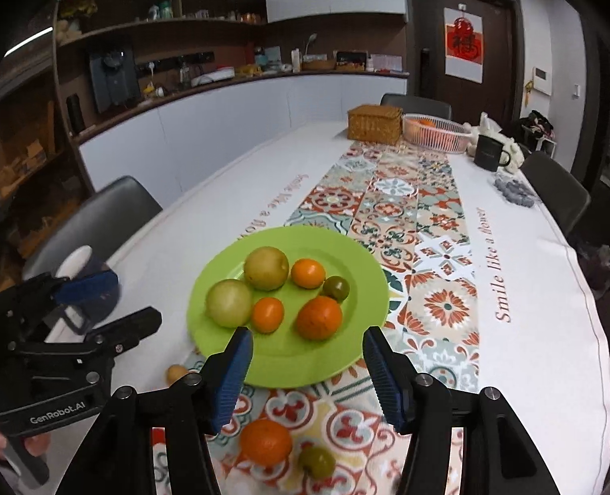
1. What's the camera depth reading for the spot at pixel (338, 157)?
Approximately 0.609 m.
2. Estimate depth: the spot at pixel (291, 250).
Approximately 0.322 m.
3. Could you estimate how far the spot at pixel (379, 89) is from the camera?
Approximately 1.431 m.
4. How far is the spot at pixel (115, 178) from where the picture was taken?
Approximately 0.724 m.
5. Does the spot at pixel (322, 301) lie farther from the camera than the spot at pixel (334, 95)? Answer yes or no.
No.
